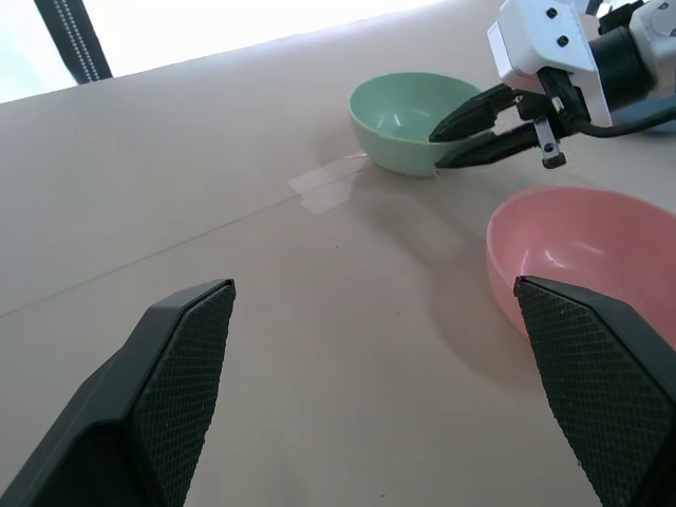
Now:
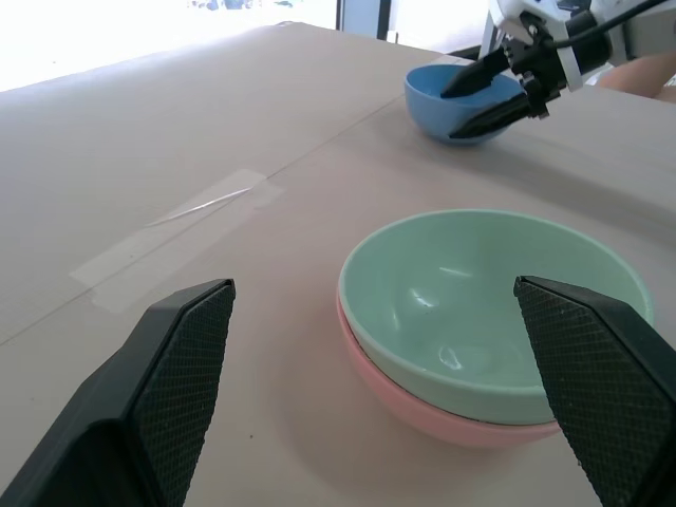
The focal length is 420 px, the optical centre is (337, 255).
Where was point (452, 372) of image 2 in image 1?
hidden
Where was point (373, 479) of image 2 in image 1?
[480, 393]
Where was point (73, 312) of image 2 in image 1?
[276, 214]
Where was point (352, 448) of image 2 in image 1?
[468, 366]
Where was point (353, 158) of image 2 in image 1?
hidden
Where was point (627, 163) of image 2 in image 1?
out of view
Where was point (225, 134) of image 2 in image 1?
hidden
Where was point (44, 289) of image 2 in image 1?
[259, 194]
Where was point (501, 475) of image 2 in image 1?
hidden
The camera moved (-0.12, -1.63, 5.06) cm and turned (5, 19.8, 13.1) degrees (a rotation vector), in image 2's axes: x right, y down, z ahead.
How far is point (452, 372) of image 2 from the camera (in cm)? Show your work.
In image 1: hidden, so can't triangulate
Estimated depth ≈ 23.3 cm
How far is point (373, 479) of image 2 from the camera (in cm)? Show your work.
In image 1: (480, 393)
Lens distortion: small
With the camera's turn undone = (480, 393) rotated by (-5, -19.8, -13.1) degrees = (363, 405)
Disparity in y = 405 - 479 = -74 px
Pixels from centre = 405 - 255 = 150 px
Depth = (focal length · move down - pixels from centre · move ahead) / disparity = (420 · (-1.63) - 150 · 5.06) / (-74) = (-684.6 - 759) / (-74) = -1443.6 / (-74) = 19.5 cm
